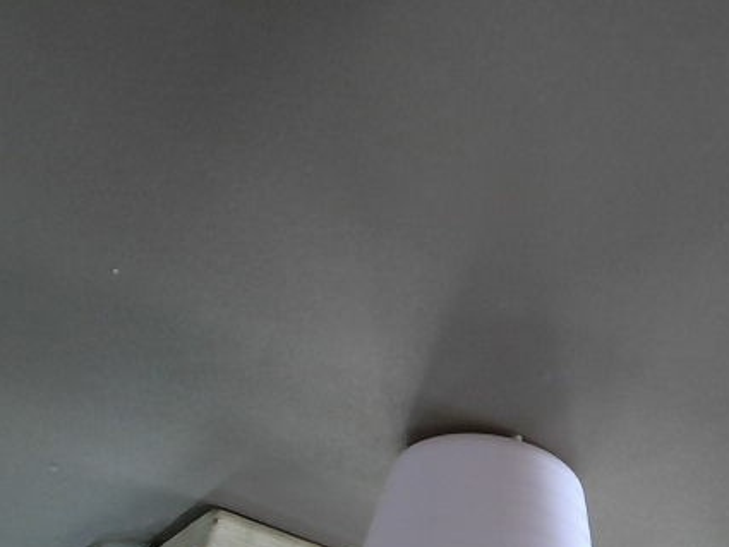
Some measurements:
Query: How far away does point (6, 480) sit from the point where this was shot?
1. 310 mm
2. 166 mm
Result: 1
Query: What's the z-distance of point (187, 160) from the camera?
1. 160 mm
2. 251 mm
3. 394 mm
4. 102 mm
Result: 1
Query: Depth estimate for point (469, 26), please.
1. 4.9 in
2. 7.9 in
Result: 1
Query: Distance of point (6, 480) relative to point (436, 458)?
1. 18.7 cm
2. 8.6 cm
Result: 1
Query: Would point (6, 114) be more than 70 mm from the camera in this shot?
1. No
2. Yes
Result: 2
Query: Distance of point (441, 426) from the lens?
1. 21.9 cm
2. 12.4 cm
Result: 1
